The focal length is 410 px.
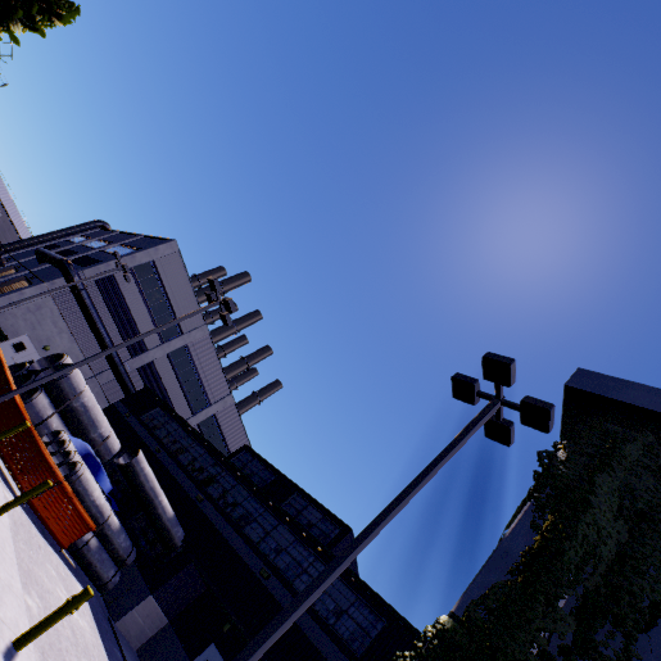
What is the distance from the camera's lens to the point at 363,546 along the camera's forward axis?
23.2ft

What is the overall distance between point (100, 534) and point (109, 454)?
6572 millimetres

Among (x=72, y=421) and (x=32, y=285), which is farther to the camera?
(x=32, y=285)

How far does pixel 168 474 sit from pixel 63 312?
16.1 m

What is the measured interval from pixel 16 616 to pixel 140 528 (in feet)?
47.5

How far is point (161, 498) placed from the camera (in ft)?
59.3

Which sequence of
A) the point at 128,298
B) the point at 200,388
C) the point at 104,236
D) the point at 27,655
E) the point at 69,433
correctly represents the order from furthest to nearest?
the point at 104,236 > the point at 200,388 > the point at 128,298 > the point at 69,433 > the point at 27,655

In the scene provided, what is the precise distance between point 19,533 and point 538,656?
506 inches

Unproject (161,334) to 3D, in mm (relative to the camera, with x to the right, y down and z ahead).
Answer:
(-14773, 367, 36011)

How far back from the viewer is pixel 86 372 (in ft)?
108

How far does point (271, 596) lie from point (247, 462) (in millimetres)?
12225

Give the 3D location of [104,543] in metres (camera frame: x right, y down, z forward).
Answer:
(-9.63, 9.10, 17.49)

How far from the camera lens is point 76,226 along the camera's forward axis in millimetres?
49754

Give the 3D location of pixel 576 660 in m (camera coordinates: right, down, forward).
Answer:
(3.22, 4.31, 5.26)

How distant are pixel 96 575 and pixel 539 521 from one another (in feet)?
59.3

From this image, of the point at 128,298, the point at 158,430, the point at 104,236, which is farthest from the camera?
the point at 104,236

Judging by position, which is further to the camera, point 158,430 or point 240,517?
point 158,430

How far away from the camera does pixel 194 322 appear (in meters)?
37.8

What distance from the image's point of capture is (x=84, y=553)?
53.8 feet

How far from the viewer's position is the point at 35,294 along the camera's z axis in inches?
1154

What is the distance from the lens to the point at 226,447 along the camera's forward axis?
43.2 meters

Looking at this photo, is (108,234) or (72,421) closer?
(72,421)

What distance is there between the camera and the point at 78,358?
3219cm
